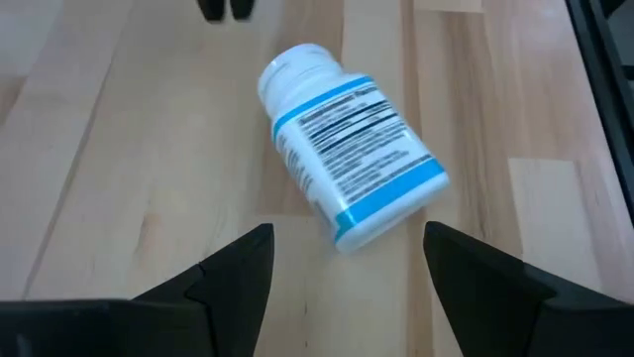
Is there a smooth white plastic bottle in view? Write 1 for yes and 0 for no.

1

